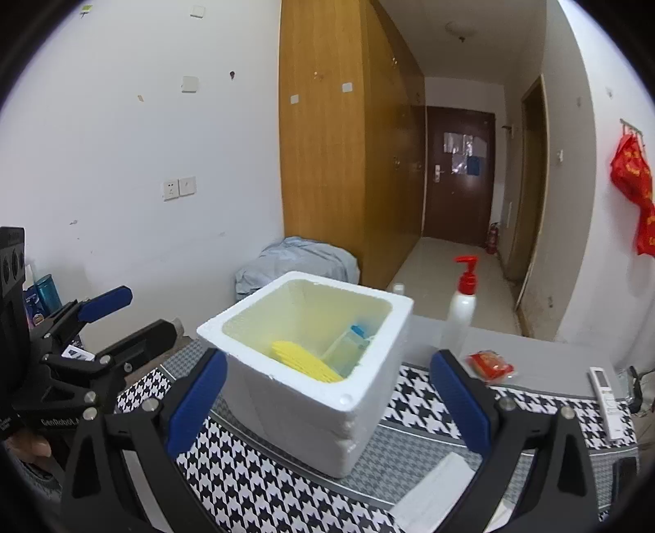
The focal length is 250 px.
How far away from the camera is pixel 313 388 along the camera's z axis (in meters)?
0.171

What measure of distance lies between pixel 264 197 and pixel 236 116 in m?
0.549

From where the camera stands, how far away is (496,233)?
2902 millimetres

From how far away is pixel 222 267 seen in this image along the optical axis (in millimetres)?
1307

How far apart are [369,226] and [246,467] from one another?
143.9cm

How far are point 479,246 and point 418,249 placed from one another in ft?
3.681

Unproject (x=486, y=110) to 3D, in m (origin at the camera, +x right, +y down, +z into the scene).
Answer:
(2.231, -2.371, 2.402)

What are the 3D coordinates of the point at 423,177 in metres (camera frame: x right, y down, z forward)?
(1.347, -1.429, 3.166)

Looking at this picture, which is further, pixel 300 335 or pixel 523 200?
pixel 523 200

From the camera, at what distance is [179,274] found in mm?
1065

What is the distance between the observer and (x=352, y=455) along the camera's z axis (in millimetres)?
201

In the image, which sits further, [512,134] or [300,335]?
[512,134]

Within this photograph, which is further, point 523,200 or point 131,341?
point 523,200

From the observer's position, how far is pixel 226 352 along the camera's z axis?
0.670 feet

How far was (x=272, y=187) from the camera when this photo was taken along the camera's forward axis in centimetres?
151.2

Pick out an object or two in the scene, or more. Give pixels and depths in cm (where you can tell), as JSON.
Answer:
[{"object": "houndstooth mat", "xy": [418, 406], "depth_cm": 31.7}, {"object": "red-capped pump bottle", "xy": [461, 312], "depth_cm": 31.2}, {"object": "red packet", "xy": [489, 365], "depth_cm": 34.0}, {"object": "remote control", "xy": [606, 394]}, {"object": "folded white cloth", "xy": [434, 488]}, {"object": "pale blue packet", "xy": [352, 340], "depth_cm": 30.4}]

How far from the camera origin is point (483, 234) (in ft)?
10.425

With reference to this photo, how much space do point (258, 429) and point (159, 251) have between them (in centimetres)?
100.7
